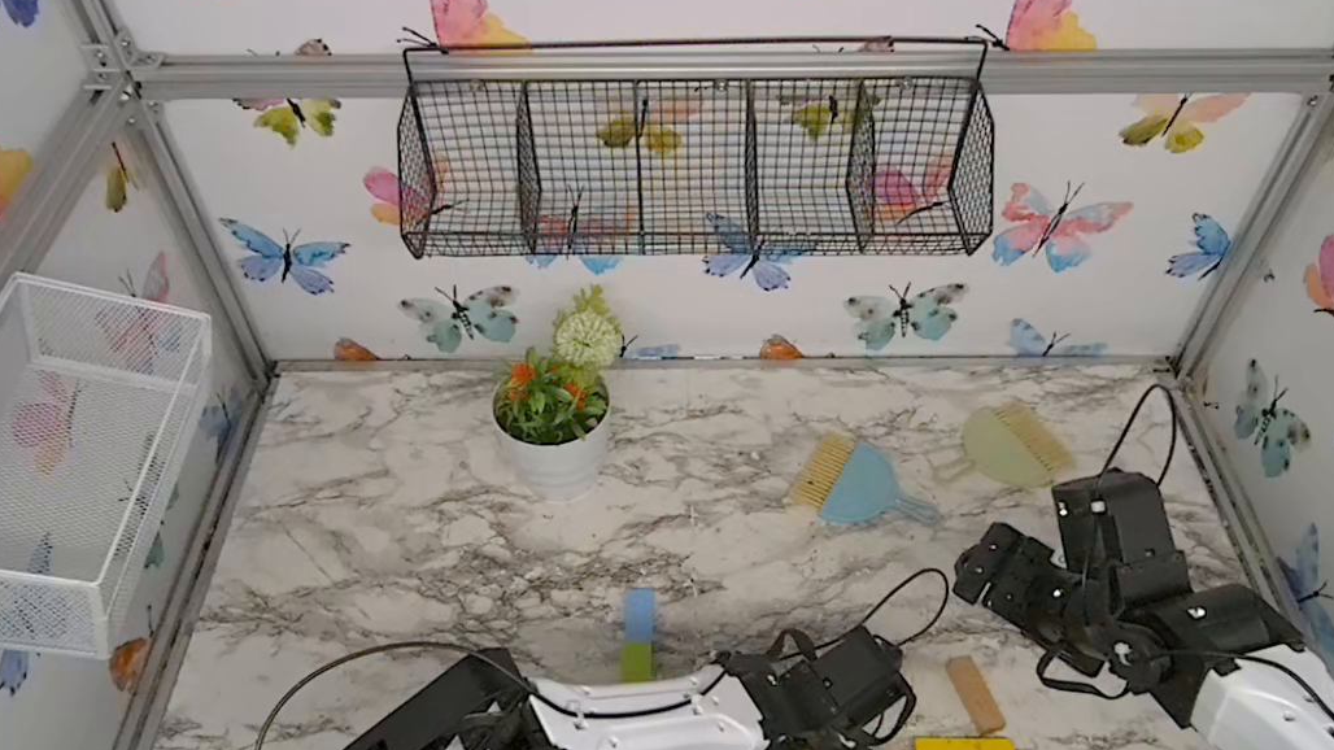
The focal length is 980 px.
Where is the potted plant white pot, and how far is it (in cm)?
(552, 410), 97.6 cm
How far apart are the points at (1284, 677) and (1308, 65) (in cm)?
71.4
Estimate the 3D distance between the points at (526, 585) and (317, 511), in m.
0.264
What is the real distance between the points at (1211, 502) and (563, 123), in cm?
83.4
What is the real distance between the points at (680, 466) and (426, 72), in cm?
49.5
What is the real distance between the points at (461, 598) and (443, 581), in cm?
2.9
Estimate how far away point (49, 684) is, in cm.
85.4
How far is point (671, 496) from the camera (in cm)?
111.2
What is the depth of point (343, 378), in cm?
124.4
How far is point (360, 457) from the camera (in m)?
1.145
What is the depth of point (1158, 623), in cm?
57.4
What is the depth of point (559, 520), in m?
1.082
